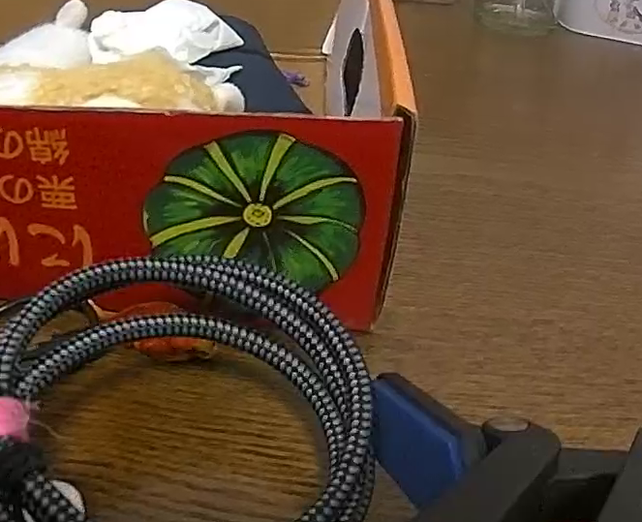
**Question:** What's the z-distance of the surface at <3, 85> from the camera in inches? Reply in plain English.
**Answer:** About 8.2 inches from the camera.

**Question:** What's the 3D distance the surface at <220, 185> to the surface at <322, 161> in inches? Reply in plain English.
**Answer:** It comes to 1.1 inches.

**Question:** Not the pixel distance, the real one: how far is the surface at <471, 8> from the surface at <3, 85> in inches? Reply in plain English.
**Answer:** Roughly 16.0 inches.

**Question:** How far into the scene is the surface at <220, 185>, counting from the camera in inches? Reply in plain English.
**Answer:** Somewhere near 7.3 inches.

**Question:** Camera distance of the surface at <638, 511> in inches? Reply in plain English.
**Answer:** Looks like 3.0 inches.

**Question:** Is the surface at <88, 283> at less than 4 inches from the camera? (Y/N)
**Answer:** N.

